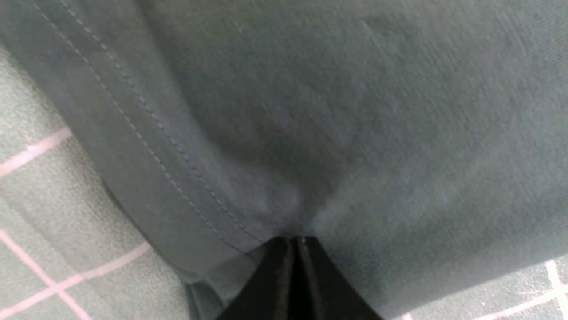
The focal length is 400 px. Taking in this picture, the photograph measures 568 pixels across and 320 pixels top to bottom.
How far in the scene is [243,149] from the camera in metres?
0.102

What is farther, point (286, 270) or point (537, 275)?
point (537, 275)

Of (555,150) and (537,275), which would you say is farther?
(537,275)

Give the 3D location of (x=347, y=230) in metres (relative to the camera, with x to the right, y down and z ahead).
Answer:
(0.017, 0.018, 0.110)

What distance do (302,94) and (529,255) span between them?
8.2cm

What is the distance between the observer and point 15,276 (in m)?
0.123

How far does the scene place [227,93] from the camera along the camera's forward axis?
95mm

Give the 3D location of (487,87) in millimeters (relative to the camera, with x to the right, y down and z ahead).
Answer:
(48, -18, 95)

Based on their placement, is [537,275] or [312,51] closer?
[312,51]

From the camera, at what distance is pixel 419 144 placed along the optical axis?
100 mm

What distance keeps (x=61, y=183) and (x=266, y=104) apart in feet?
0.203

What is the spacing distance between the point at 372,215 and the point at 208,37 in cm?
6.1

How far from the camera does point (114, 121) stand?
0.098m

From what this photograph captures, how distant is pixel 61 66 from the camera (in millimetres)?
93

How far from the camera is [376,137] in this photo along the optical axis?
0.099m

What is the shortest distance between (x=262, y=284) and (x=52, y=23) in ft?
0.242

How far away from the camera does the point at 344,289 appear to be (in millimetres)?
85

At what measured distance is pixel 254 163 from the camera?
10.4 cm

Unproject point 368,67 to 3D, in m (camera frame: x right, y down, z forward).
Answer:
(0.019, -0.022, 0.093)

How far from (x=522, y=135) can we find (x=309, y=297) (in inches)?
2.60

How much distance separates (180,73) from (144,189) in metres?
0.033
